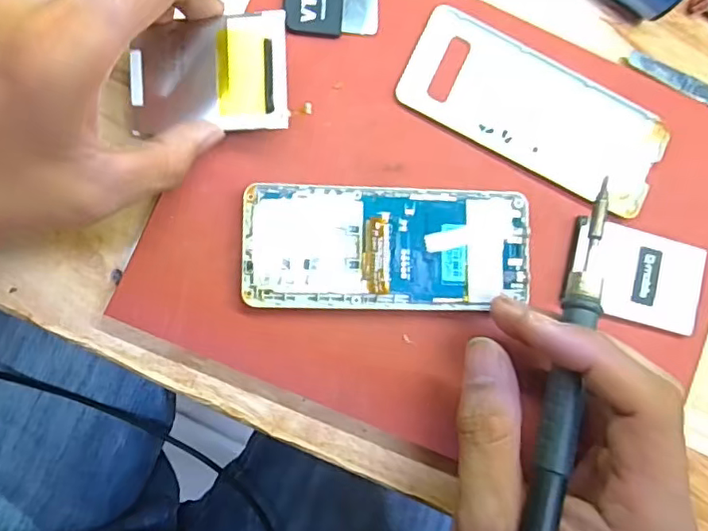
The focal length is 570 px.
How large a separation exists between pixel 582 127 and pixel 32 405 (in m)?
0.33

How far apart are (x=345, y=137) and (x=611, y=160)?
0.12 m

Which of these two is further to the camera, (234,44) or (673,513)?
(234,44)

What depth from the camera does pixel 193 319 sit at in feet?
0.74

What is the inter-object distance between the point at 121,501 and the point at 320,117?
312 mm

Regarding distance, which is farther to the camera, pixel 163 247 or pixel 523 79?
pixel 523 79

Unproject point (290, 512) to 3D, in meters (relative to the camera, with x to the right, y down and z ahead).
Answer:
(-0.044, 0.164, 0.383)

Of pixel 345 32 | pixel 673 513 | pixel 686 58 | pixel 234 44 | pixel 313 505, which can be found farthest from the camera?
pixel 313 505

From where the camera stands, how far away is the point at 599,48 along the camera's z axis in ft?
0.95

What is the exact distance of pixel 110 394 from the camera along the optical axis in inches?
13.57

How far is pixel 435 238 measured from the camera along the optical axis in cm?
24.9

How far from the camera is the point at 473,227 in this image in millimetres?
253

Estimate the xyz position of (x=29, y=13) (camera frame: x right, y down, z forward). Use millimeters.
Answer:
(-84, -65, 137)

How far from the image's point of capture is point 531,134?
0.27m

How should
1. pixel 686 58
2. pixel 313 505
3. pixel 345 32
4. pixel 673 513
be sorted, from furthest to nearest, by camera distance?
pixel 313 505, pixel 686 58, pixel 345 32, pixel 673 513

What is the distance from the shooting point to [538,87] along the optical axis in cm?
26.9

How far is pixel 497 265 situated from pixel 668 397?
0.276ft

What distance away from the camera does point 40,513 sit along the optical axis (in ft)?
1.10

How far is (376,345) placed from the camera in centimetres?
24.4

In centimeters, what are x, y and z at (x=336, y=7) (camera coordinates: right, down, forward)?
(-0.8, -11.3, 24.8)

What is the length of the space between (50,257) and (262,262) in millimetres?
88

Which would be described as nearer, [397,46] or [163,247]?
[163,247]
